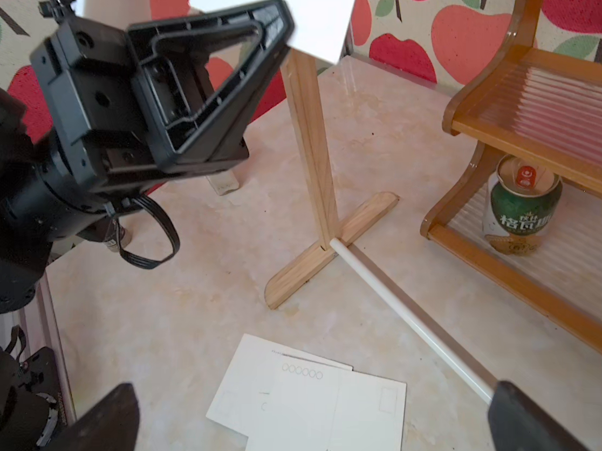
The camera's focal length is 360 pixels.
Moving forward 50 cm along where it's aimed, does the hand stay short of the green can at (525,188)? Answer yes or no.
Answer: No
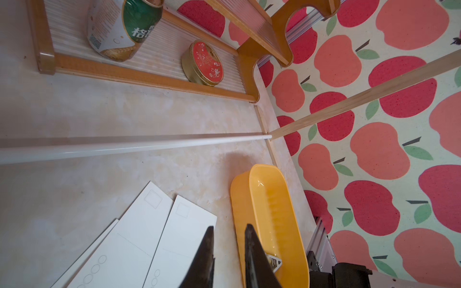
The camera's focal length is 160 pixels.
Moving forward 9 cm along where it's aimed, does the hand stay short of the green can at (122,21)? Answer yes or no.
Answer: Yes
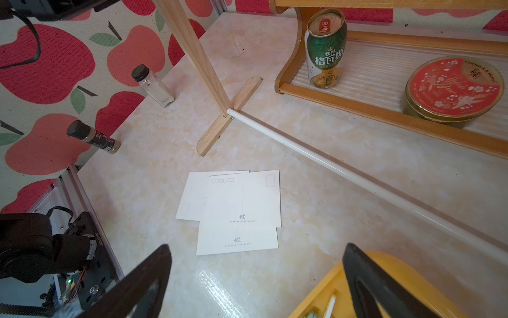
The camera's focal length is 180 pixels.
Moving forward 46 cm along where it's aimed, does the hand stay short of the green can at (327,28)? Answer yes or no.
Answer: No
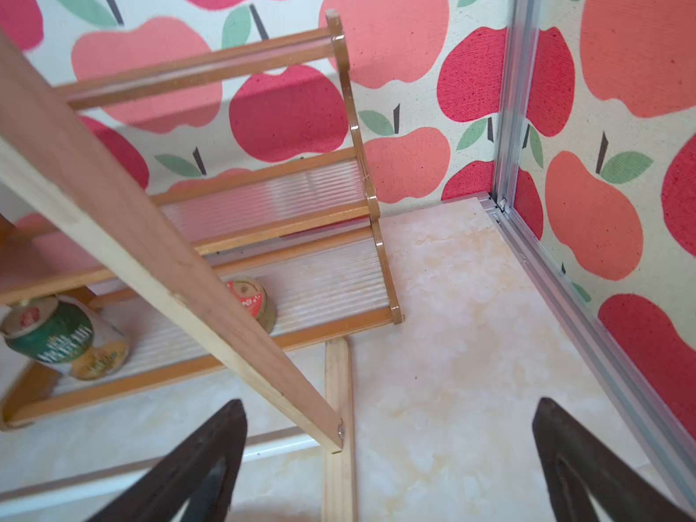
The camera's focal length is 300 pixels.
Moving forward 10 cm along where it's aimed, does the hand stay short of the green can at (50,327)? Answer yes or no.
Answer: Yes
